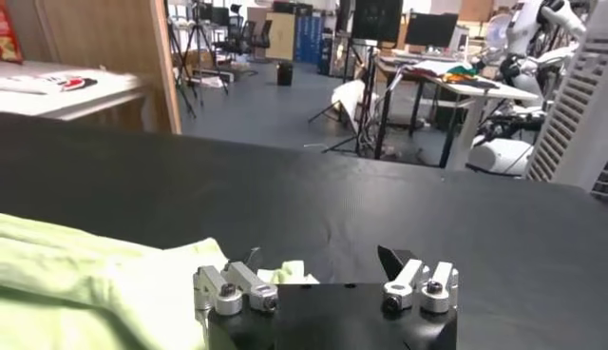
1. Find the depth of the shirt at 86,284. Give it in m.
0.26 m
2. Looking at this photo, is pixel 525,141 or pixel 269,225 farther from where the picture was taken?
pixel 525,141
3. Which is closer to the camera if you compare pixel 287,18 and pixel 522,303?
pixel 522,303
4. What distance separates pixel 387,33 from the camera (m)?
1.92 m
5. How far away from the viewer does pixel 346,29 sit (m)?
2.74 m
6. depth from camera for pixel 482,106
Give it in m.
1.43 m
